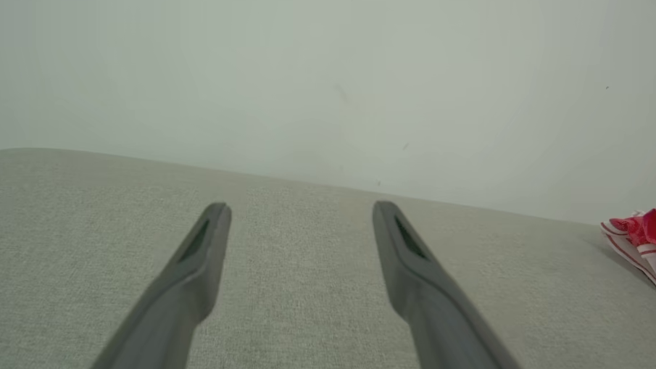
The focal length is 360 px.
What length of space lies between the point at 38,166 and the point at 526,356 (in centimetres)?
48.2

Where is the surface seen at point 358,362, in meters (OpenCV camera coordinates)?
(0.018, 0.110, 0.227)

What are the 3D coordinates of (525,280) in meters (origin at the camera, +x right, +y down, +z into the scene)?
(0.185, 0.091, 0.356)

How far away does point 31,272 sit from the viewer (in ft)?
0.74

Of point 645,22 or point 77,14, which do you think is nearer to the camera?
point 77,14

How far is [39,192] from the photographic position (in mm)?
305

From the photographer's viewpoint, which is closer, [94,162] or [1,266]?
[1,266]

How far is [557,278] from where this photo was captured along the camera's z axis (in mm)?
379

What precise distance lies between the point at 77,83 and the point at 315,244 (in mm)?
552

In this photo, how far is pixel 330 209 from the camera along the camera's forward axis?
0.39 metres

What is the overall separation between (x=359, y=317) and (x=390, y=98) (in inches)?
19.96

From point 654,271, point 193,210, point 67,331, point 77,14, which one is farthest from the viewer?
point 77,14

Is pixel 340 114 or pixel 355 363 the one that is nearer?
pixel 355 363

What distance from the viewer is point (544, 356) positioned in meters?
0.28

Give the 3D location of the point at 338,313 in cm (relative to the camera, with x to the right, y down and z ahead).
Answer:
(0.6, 9.1, 25.5)

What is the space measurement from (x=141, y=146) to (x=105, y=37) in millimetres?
204

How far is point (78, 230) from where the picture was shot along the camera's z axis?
27.1 centimetres

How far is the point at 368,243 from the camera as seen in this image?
0.34 m

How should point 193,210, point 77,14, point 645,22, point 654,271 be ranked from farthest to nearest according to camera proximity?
1. point 645,22
2. point 77,14
3. point 654,271
4. point 193,210

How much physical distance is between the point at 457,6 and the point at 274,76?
1.128 feet

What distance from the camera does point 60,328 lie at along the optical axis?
19.7 cm

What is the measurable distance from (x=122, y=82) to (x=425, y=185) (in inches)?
25.15

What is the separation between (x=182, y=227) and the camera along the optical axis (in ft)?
0.98
